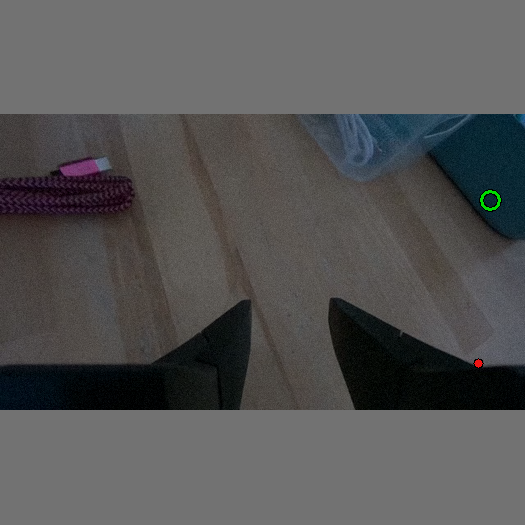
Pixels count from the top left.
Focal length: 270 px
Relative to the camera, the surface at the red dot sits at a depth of 19.5 centimeters.
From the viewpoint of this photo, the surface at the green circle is 27.0 centimeters away.
